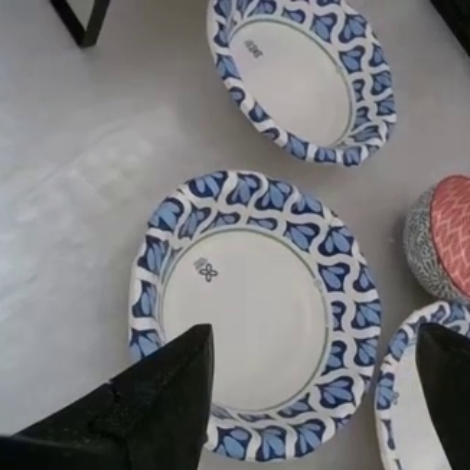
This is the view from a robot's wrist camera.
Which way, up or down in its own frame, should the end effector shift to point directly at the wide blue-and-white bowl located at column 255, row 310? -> down
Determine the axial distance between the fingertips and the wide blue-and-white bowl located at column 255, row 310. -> ~8.4 in
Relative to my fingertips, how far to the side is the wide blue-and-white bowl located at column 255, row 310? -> left by 0.9 in
